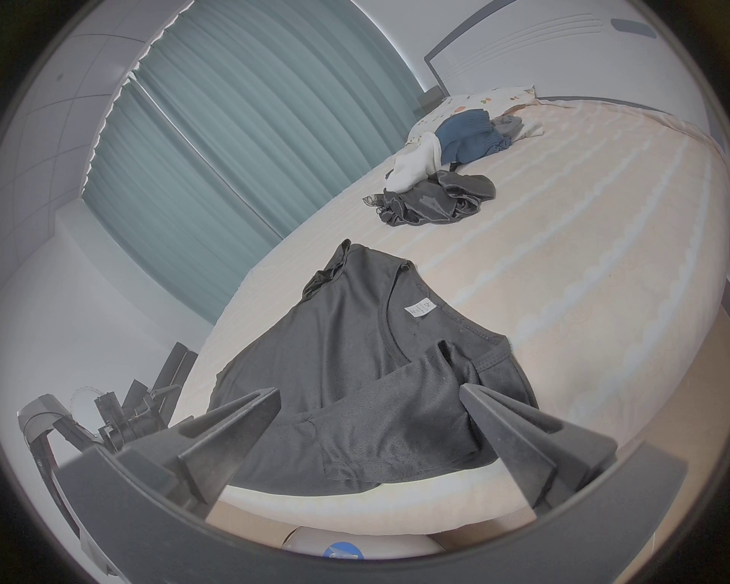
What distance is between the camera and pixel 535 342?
0.125m

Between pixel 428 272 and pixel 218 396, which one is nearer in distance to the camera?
pixel 428 272

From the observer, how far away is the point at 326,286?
399 mm

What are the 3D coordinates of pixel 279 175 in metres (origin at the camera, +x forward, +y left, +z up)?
(1.374, 0.689, 0.935)

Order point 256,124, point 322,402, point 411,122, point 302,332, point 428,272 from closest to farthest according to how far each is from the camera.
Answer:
point 322,402
point 428,272
point 302,332
point 256,124
point 411,122

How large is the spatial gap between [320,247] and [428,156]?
1.373ft

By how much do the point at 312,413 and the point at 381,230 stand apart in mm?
375

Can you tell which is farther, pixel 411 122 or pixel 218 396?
pixel 411 122

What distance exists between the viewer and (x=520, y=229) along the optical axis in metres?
0.201

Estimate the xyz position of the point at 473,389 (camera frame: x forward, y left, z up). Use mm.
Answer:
(83, -53, -48)

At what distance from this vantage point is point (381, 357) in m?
0.207

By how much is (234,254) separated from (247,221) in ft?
1.269

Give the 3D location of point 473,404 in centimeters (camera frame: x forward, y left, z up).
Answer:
(7.7, -5.1, -5.2)

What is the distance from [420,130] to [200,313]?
9.673 feet

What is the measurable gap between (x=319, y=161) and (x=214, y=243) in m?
1.268

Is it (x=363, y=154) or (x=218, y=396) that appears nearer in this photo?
(x=218, y=396)

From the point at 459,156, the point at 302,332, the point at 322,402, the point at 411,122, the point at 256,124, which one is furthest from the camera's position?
the point at 411,122

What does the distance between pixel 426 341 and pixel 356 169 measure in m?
1.622

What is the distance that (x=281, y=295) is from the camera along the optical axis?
0.559 metres

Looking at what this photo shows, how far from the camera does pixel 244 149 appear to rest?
3.911 ft

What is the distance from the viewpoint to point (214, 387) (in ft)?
1.465

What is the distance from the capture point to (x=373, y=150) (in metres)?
1.362

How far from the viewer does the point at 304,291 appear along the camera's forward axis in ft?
1.376
